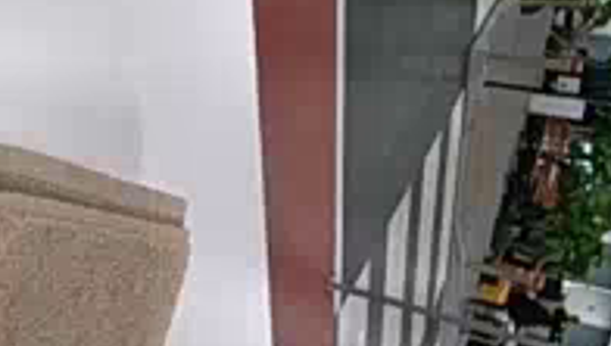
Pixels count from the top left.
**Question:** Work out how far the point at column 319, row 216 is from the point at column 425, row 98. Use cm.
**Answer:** Around 202 centimeters.

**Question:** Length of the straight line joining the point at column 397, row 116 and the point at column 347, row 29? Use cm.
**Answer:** Around 130 centimeters.

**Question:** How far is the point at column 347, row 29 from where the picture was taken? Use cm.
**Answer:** Around 325 centimeters.

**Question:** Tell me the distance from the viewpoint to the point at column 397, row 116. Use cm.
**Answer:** Around 445 centimeters.

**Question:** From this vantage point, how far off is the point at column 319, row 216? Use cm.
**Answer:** Around 343 centimeters.

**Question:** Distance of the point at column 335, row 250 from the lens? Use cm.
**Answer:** Around 371 centimeters.

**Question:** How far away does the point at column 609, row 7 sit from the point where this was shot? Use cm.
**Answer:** Around 834 centimeters.

